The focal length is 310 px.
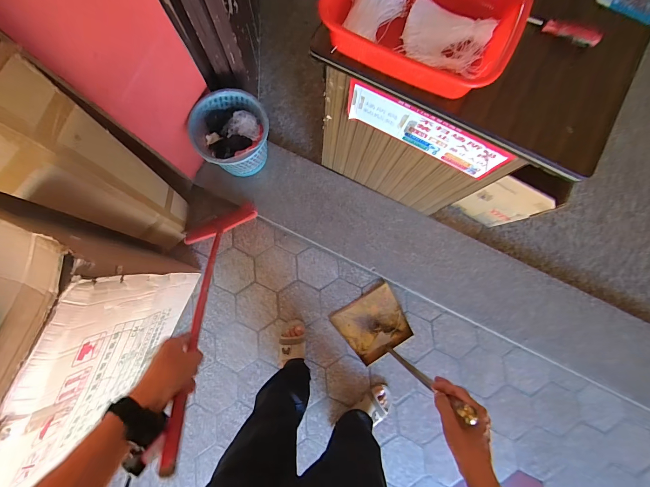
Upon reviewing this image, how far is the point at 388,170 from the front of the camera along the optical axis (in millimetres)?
1042

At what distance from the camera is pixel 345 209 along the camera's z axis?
4.131 ft

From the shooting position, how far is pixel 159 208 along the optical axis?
100.7cm

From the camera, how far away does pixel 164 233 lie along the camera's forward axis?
1.09 meters

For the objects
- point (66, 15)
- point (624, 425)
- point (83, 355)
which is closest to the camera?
point (66, 15)

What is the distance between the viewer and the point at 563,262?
1.30 m

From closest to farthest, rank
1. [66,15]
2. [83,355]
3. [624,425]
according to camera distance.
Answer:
1. [66,15]
2. [83,355]
3. [624,425]

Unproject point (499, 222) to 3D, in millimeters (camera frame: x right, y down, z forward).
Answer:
(669, -83, 1233)

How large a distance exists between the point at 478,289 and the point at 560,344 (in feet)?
1.45

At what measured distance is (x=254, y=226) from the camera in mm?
1288

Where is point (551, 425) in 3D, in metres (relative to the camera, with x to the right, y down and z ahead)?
(0.853, 0.686, 1.255)

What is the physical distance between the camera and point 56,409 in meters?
0.67

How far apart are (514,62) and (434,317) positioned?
92.4 centimetres

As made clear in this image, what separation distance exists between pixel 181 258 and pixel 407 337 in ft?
3.15

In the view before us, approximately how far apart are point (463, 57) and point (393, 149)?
0.32 m

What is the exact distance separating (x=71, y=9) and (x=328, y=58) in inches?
20.09

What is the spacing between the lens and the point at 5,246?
0.61 metres

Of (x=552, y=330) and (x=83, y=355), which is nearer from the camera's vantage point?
(x=83, y=355)

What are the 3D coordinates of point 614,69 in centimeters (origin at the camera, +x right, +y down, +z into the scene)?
(54.0, -32.8, 59.8)

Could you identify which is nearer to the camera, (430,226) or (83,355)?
(83,355)

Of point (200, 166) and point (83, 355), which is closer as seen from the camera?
point (83, 355)

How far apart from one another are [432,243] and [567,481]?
101.3cm

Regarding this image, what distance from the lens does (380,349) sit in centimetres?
123.8
